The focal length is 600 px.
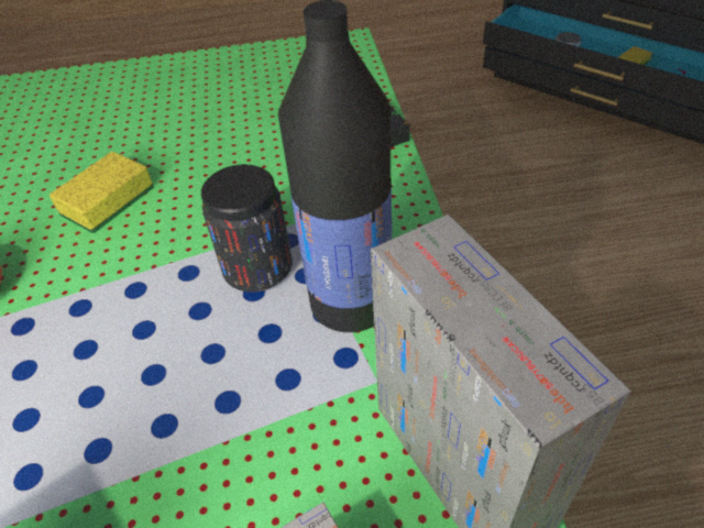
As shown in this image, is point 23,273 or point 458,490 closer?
point 458,490

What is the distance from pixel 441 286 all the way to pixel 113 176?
1.742 feet

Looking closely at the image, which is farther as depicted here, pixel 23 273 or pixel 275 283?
pixel 23 273

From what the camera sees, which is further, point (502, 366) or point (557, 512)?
point (557, 512)

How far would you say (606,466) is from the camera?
4.252 ft

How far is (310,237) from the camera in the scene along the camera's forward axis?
525mm

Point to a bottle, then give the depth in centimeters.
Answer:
(337, 168), 45.8 centimeters

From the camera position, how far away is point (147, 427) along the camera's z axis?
21.71 inches

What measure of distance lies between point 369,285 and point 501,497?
24.3cm

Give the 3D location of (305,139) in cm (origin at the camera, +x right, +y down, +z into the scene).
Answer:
(-3.4, -9.2, 44.5)

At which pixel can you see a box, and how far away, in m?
(484, 382), 0.324 m

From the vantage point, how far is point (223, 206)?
571mm

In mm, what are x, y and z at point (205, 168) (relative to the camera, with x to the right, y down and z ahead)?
(-197, -127, 809)

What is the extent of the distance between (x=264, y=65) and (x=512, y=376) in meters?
0.800

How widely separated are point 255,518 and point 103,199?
0.429 metres

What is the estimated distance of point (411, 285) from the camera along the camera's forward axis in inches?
14.69

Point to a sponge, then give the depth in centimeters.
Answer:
(101, 191), 73.1 centimeters

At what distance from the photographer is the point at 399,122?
80.9 cm

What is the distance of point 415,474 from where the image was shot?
0.508m

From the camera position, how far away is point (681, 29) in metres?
1.840

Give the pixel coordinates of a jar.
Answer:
[246,227]
